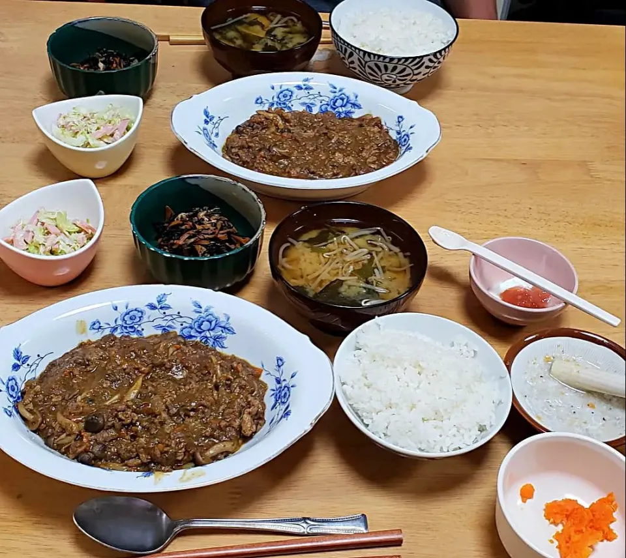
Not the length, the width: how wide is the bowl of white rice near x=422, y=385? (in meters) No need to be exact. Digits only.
0.12
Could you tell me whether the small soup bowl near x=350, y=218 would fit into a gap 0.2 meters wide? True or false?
True.
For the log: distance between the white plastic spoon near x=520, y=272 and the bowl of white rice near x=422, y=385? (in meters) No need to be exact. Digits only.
0.13
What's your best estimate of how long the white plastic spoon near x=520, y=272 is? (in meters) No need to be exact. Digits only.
0.15
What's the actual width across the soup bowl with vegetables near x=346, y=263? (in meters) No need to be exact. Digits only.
0.11
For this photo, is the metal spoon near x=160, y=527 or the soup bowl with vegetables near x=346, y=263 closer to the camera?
metal spoon
